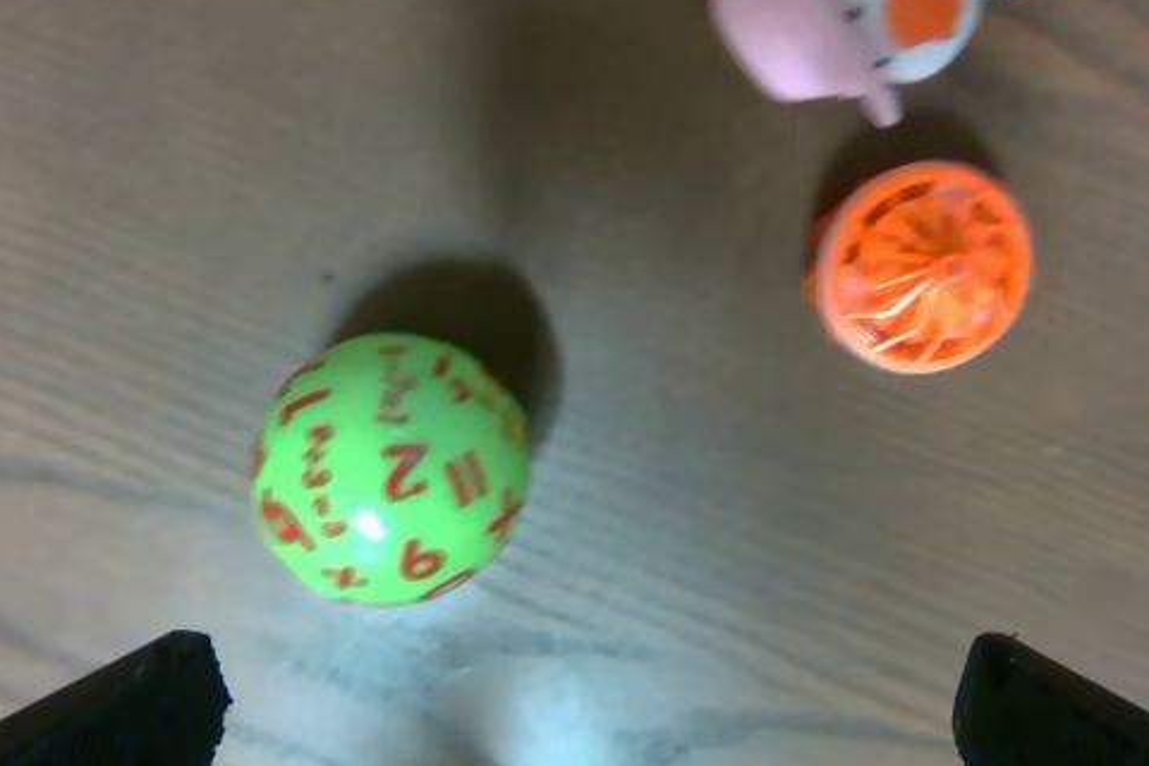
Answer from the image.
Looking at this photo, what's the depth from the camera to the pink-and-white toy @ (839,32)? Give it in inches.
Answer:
6.4 in
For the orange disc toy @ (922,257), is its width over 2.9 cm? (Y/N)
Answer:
Y
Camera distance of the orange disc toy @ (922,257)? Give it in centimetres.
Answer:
18.8 cm
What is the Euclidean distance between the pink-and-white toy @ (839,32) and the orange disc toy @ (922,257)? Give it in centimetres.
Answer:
5.7 cm
